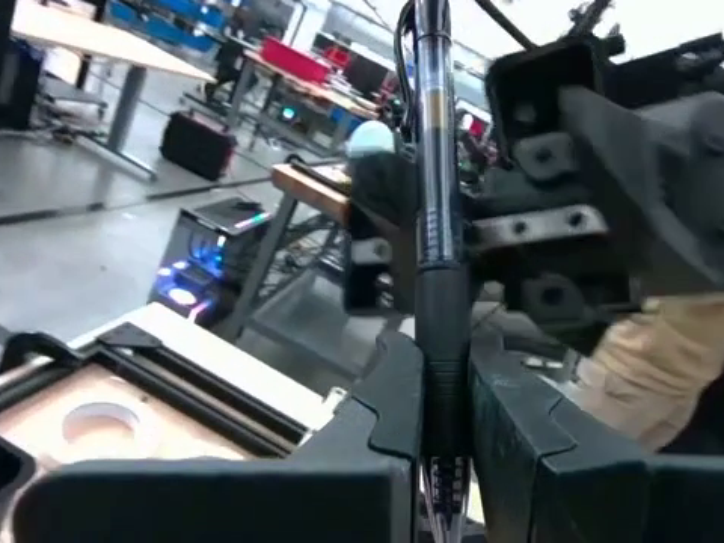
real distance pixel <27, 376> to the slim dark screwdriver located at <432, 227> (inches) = 24
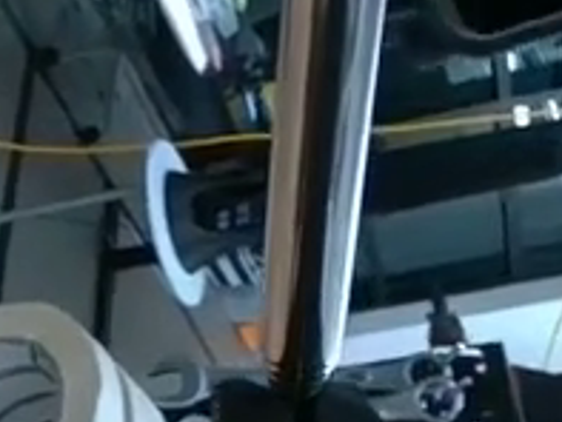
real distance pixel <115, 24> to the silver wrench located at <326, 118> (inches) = 145
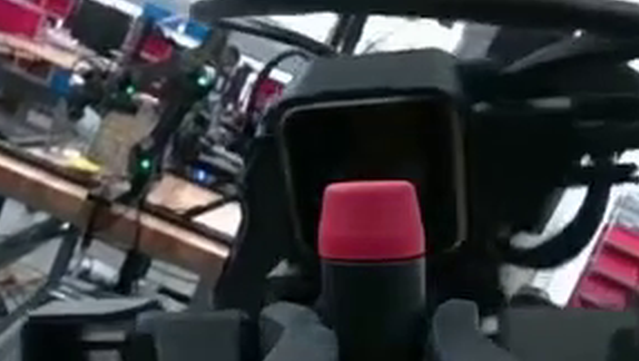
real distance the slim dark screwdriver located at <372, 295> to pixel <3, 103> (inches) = 199
